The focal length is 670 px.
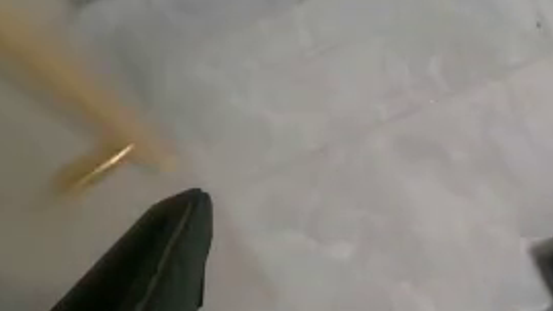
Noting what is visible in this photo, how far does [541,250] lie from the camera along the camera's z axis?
2.462 ft

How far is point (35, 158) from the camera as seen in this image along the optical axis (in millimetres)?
870

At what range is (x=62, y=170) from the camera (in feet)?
2.831

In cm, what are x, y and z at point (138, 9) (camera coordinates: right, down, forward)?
(-16.3, -17.8, 90.3)

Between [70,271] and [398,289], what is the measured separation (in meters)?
0.381

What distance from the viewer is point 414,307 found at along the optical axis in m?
0.762

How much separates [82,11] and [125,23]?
0.055 m

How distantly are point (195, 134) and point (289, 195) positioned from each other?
0.137 meters

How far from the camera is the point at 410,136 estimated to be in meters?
0.811

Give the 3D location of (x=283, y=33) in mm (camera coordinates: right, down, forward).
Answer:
(13, -151, 873)

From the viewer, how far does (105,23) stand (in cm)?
90.1

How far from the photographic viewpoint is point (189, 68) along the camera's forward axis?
87.4 cm

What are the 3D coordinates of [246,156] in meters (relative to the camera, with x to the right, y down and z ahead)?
(-0.033, 0.003, 0.836)

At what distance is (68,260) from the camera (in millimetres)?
835

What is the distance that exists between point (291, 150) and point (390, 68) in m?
0.159

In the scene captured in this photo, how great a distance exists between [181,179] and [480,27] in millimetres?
411

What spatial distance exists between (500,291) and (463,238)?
0.253 ft

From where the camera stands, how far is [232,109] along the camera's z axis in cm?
85.4
